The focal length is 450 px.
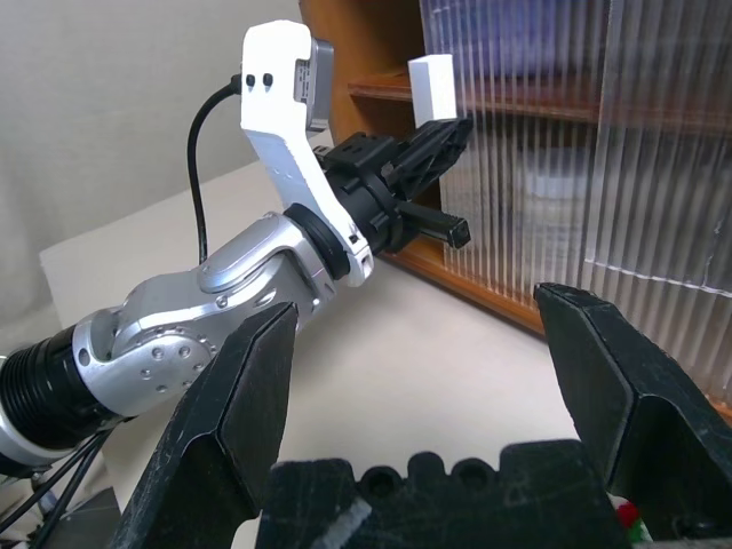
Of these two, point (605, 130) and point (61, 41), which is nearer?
point (605, 130)

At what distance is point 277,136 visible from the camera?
18.6 centimetres

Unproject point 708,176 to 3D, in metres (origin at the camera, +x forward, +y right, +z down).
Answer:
(0.178, 0.140, -0.039)

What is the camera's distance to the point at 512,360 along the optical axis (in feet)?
0.936

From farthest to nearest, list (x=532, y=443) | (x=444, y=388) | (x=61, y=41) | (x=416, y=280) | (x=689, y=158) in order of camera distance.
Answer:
1. (x=61, y=41)
2. (x=416, y=280)
3. (x=444, y=388)
4. (x=689, y=158)
5. (x=532, y=443)

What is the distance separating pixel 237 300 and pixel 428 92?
154mm

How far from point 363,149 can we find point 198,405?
18.2 centimetres

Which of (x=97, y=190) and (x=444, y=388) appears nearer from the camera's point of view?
(x=444, y=388)

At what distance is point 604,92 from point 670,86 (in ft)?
0.085

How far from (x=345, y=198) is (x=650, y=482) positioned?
171 millimetres

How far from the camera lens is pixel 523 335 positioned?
0.992 ft

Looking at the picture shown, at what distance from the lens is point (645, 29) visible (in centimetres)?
16.9

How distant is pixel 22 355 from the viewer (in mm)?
212

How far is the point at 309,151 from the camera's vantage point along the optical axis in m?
0.192

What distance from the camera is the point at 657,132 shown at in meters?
0.184

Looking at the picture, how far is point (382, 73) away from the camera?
1.171ft

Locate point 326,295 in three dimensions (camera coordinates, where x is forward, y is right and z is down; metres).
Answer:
(0.217, -0.017, 0.011)

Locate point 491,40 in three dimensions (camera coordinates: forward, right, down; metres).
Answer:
(0.225, 0.066, -0.118)

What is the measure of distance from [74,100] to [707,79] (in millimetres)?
799

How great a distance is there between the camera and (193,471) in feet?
0.213

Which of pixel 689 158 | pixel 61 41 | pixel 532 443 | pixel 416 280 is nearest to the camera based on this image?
pixel 532 443

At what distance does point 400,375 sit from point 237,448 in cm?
23.2

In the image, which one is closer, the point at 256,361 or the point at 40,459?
the point at 256,361
